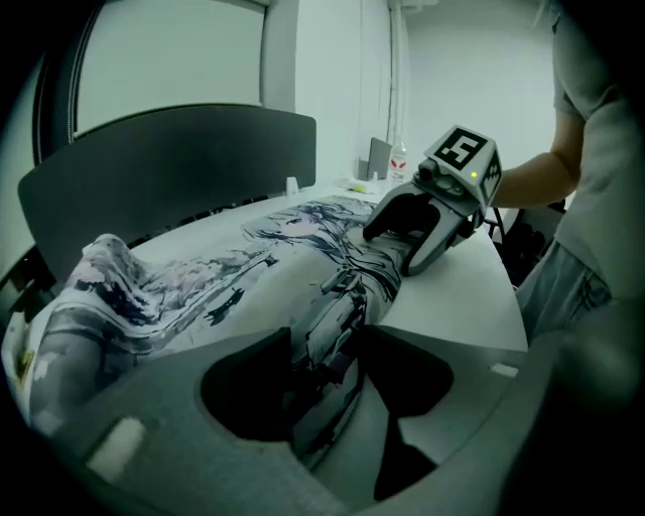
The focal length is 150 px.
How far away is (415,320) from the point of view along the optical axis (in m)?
0.121

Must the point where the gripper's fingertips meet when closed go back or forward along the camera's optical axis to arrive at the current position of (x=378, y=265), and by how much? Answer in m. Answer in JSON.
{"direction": "forward", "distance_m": 0.075}

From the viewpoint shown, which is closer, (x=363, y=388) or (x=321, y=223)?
(x=363, y=388)

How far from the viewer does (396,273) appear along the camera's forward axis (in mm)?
173

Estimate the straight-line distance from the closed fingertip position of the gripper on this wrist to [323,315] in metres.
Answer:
0.017

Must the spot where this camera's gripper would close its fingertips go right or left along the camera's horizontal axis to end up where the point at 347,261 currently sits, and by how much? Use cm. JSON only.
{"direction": "right", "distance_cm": 2.2}

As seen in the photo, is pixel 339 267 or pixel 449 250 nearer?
pixel 339 267

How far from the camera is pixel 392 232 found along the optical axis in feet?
0.853

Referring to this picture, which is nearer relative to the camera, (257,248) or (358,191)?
(257,248)

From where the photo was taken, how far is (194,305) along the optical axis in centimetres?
11.8

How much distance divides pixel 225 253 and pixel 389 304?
0.216m

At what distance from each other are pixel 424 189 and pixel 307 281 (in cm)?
19.1

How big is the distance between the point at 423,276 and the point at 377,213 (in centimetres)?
11.2

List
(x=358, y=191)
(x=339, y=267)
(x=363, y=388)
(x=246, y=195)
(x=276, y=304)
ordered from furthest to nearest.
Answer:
(x=358, y=191)
(x=246, y=195)
(x=339, y=267)
(x=276, y=304)
(x=363, y=388)

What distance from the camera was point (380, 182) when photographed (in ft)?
2.680

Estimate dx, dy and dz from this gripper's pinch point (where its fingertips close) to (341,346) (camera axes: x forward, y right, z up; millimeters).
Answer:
(2, 7, -20)

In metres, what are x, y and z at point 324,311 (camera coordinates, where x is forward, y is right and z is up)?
(0.128, 0.001, -0.049)

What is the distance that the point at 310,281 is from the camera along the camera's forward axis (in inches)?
6.25

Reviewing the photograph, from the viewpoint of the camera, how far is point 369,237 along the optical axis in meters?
0.228

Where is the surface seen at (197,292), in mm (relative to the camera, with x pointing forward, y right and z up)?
(131, -133, -39)

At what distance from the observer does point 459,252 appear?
0.729 feet

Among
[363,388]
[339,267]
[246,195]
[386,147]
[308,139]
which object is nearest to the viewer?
[363,388]

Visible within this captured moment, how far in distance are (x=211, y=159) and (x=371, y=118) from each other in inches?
41.10

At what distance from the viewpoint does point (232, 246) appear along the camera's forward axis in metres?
0.209

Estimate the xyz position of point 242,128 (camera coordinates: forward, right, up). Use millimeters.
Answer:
(266, -187, 295)

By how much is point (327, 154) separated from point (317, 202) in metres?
0.376

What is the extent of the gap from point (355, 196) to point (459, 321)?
1.483ft
